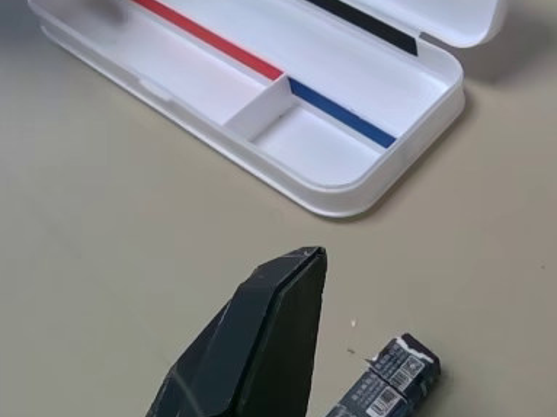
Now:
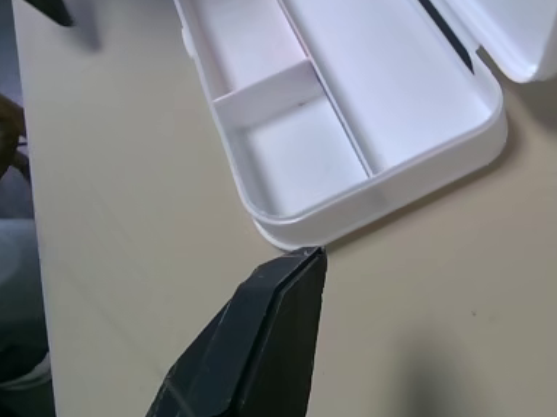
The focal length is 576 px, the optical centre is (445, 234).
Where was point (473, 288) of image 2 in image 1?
hidden
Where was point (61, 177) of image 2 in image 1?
out of view
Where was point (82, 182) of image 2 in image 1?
out of view
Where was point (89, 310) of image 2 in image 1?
out of view
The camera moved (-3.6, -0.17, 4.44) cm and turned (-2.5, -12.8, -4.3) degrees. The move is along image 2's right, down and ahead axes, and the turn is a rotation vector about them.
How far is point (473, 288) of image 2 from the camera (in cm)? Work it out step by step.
Match in image 1: hidden, so can't triangulate
Estimated depth ≈ 16.0 cm
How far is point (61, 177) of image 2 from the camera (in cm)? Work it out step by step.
Match in image 1: out of view, so can't triangulate
Estimated depth ≈ 20.7 cm
